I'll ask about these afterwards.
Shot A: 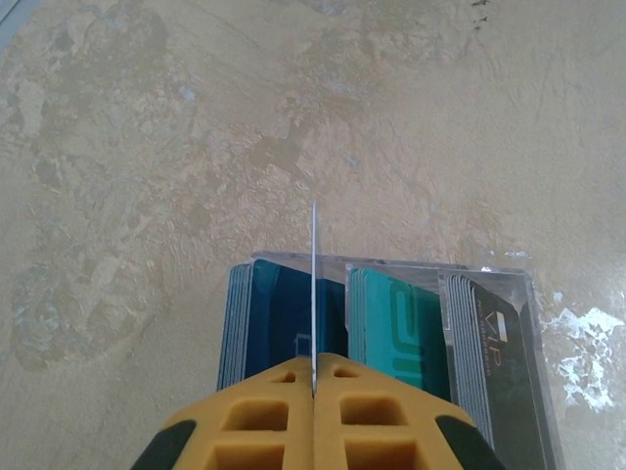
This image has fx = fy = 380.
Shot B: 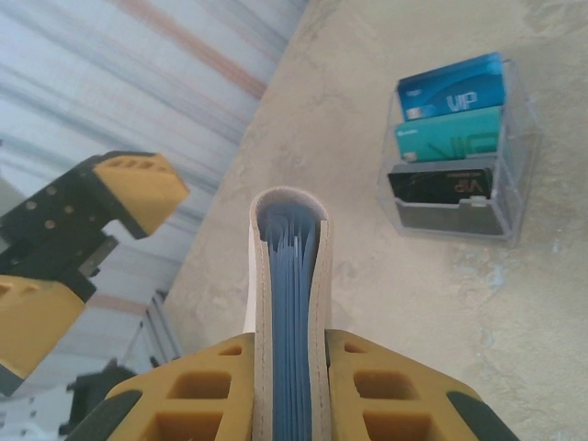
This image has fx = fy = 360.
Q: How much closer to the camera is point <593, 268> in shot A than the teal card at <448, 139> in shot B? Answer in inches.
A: 3.8
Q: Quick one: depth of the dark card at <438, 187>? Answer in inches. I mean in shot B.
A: 11.0
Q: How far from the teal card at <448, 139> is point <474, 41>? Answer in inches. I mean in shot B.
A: 6.0
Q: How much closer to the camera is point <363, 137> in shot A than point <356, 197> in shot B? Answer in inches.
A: 7.3
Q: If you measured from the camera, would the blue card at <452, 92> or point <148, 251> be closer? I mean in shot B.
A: blue card at <452, 92>
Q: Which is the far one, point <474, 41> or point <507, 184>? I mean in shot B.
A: point <474, 41>
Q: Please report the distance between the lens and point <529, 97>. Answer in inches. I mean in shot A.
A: 8.9
